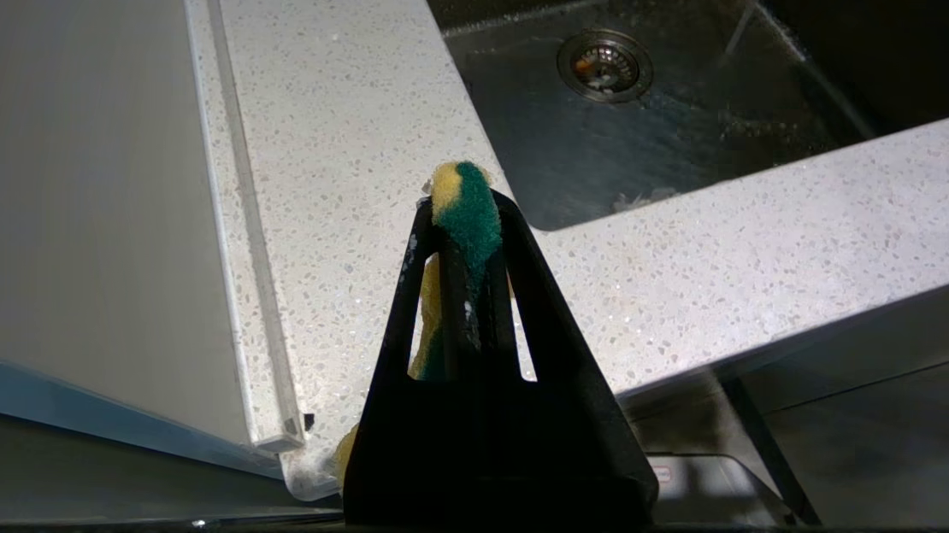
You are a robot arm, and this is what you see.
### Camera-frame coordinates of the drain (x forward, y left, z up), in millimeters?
[698, -237, 212]

